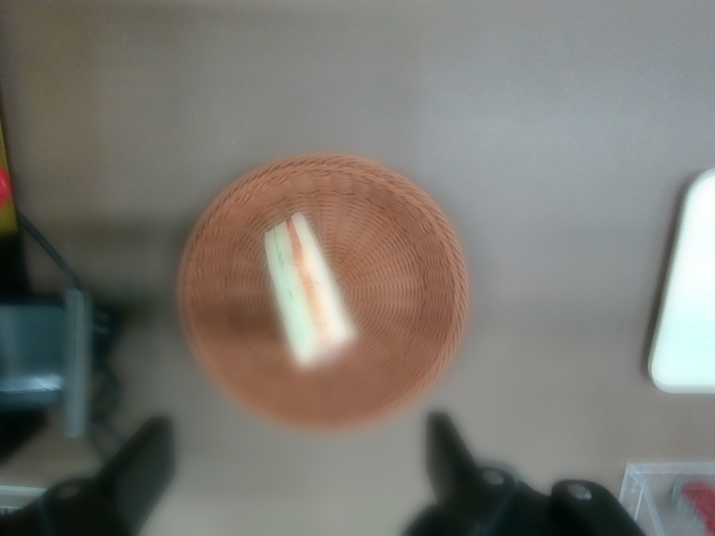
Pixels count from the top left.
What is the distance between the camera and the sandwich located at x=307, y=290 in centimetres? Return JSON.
{"result_cm": 39}

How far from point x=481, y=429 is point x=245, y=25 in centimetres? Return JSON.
{"result_cm": 53}

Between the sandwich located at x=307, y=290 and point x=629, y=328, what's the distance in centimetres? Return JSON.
{"result_cm": 40}

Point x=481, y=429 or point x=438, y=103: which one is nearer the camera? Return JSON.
{"result": "point x=438, y=103"}

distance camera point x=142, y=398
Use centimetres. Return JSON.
{"result_cm": 51}

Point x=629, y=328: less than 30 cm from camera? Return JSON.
{"result": false}

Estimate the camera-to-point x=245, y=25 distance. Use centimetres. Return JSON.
{"result_cm": 42}

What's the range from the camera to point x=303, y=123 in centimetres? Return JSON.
{"result_cm": 45}

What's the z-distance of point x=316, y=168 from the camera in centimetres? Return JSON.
{"result_cm": 40}

